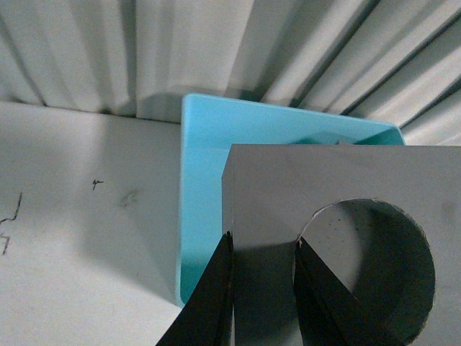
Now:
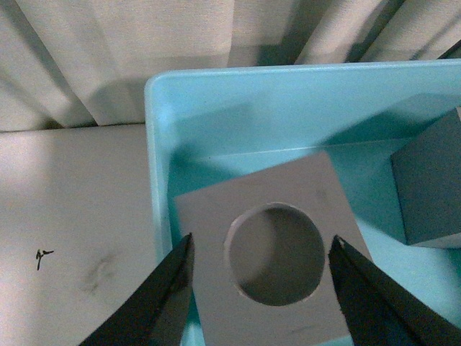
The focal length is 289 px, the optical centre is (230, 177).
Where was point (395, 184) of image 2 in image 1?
hidden
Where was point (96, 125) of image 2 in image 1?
[135, 117]
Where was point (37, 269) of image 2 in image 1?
[93, 189]
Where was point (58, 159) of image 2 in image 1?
[111, 132]
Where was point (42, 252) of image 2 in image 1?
[97, 181]
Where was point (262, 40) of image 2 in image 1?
[243, 87]
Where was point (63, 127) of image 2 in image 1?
[114, 114]
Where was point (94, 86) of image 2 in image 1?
[150, 93]
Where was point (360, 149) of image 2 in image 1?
hidden
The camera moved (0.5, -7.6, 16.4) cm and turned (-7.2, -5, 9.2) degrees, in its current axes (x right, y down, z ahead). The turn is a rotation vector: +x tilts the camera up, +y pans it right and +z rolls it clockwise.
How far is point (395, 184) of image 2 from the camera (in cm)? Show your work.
Match in image 1: hidden, so can't triangulate
Estimated depth ~ 27.4 cm
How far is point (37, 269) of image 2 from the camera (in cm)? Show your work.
Match in image 1: (93, 189)
Lens distortion: small
Corrected for the turn = (93, 189) rotated by (7.2, 5, -9.2) degrees = (124, 172)
Disparity in y = 172 - 269 = -97 px
Pixels from centre = 172 - 177 = -5 px
Depth = (focal length * move down - pixels from centre * move ahead) / disparity = (289 * (-7.6) - (-5) * 16.4) / (-97) = (-2196.4 - (-82)) / (-97) = -2114.4 / (-97) = 21.8 cm
